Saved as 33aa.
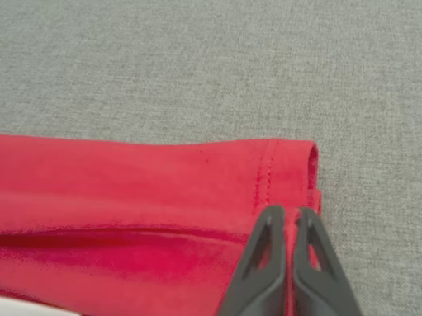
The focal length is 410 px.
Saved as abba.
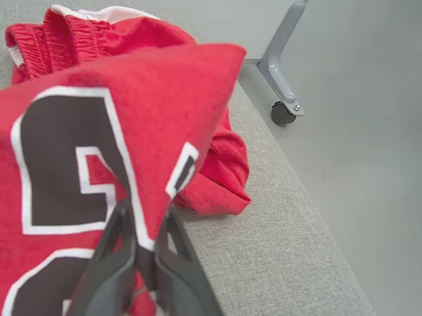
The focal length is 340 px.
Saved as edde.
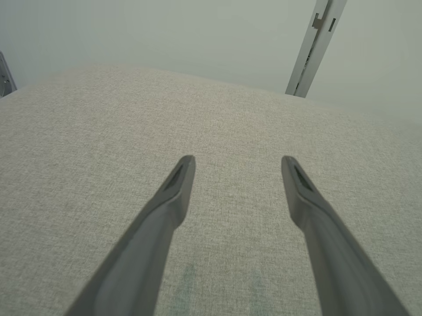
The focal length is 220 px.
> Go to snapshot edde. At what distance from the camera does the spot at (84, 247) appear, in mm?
Approximately 162 millimetres
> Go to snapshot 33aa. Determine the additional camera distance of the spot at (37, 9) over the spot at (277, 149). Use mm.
Approximately 136 millimetres
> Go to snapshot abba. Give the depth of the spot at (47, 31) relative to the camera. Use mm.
Approximately 234 millimetres
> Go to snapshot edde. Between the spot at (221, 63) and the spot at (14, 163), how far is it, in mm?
Approximately 594 millimetres
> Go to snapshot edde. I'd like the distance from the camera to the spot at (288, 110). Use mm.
Approximately 350 millimetres
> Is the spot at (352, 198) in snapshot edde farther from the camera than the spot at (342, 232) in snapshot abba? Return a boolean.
False
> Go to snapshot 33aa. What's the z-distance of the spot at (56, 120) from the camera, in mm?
Approximately 198 millimetres
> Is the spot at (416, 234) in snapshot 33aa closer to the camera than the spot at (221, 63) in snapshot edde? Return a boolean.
True
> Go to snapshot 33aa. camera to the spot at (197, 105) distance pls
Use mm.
Approximately 194 millimetres
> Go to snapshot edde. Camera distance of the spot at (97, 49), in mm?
Approximately 685 millimetres
